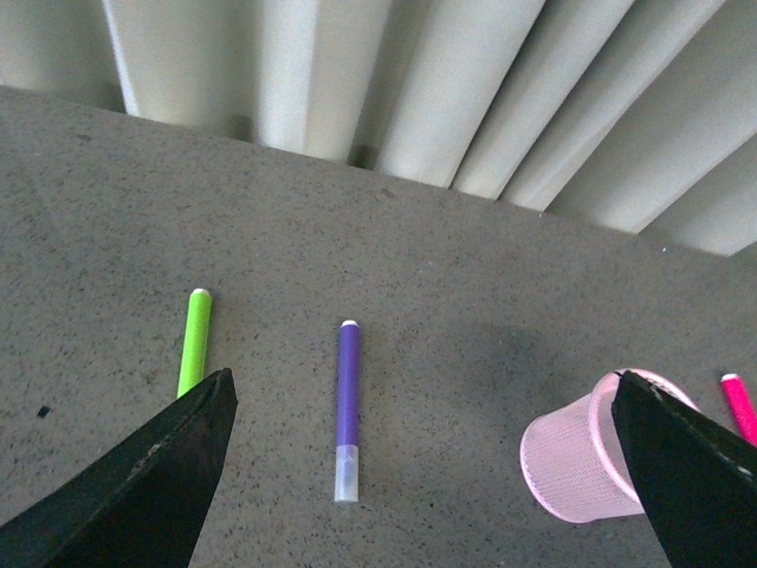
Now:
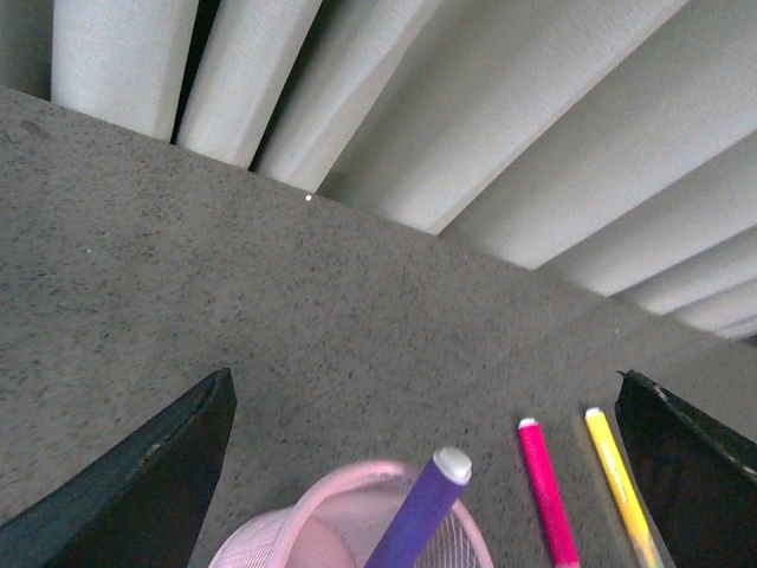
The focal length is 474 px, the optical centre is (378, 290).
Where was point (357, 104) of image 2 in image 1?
[583, 153]
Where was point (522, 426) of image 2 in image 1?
[724, 379]
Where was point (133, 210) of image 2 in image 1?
[442, 237]
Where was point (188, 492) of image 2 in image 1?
on the gripper
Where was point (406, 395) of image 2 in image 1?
[627, 352]
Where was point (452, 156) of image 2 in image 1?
[652, 175]
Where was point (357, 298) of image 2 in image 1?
[583, 285]
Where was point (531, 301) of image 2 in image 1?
[728, 283]
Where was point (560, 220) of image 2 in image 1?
[754, 213]
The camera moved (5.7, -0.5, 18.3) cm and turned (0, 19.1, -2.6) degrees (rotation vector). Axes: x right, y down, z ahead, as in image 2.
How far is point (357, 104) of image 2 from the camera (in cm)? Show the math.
Same point in image 1: (583, 153)
Lens distortion: small
Corrected for the turn = (583, 153) rotated by (0, -19.1, 2.6) degrees = (419, 169)
Parallax in y = 169 − 104 = 65 px
Pixels from centre = 169 − 290 = -121 px
Depth = (focal length × move down − pixels from centre × move ahead) / parallax = (474 × (-0.5) − (-121) × 18.3) / 65 = (-237 − (-2214.3)) / 65 = 1977.3 / 65 = 30.4 cm
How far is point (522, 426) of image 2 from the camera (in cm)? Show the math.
Same point in image 1: (724, 379)
Lens distortion: small
Corrected for the turn = (724, 379) rotated by (0, -19.1, 2.6) degrees = (520, 375)
Parallax in y = 375 − 426 = -51 px
Pixels from centre = 375 − 290 = 85 px
Depth = (focal length × move down − pixels from centre × move ahead) / parallax = (474 × (-0.5) − 85 × 18.3) / (-51) = (-237 − 1555.5) / (-51) = -1792.5 / (-51) = 35.1 cm
